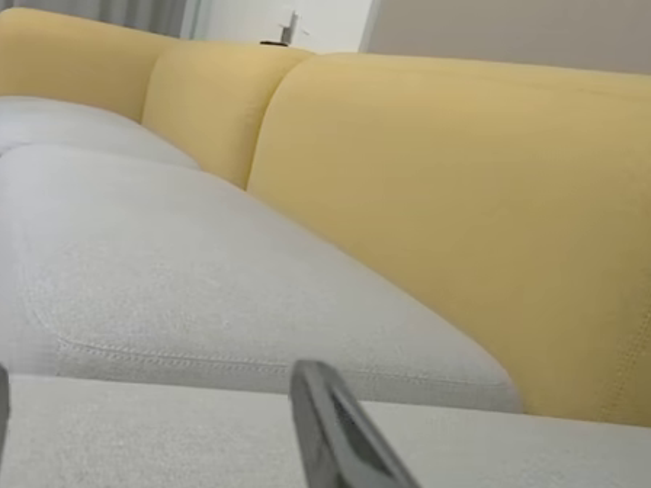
Q: What's the range from the camera to the spot at pixel x=228, y=48?
A: Around 2.113m.
Q: Range to the spot at pixel x=38, y=31?
A: 2.616m from the camera.
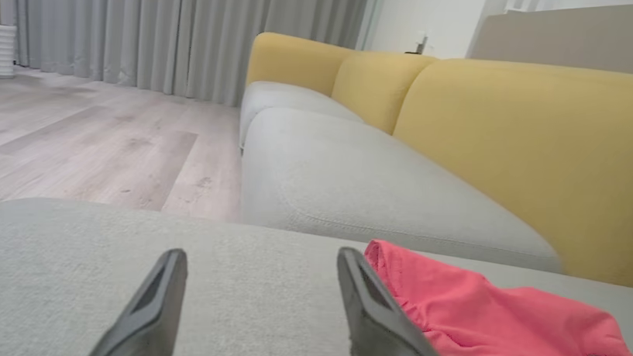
Q: What's the range from the camera to the yellow-backed sofa at x=541, y=139?
A: Around 0.934m.
Q: Range to the garment at x=493, y=316?
A: 0.295m from the camera.
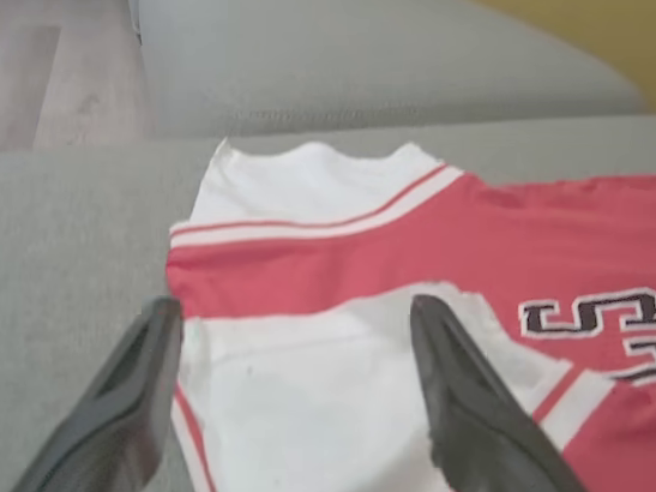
Q: What's the range from the camera to the spot at pixel x=274, y=396?
A: Around 0.193m.
Q: Range to the spot at pixel x=372, y=39?
A: 0.711m from the camera.
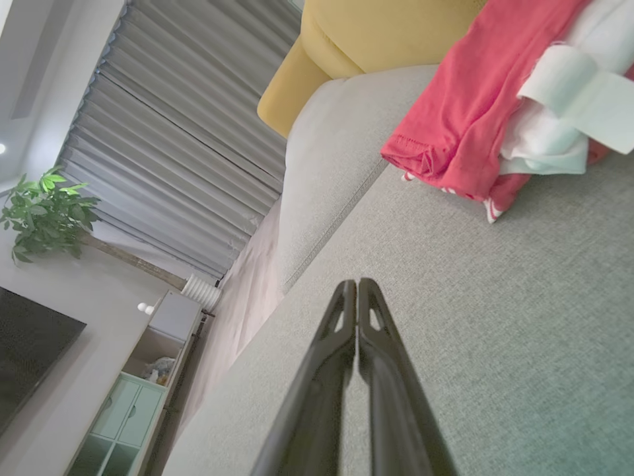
Q: What's the range from the camera to the spot at pixel x=123, y=340?
A: Around 2.812m.
Q: Range to the garment at x=458, y=112?
A: 0.189m from the camera.
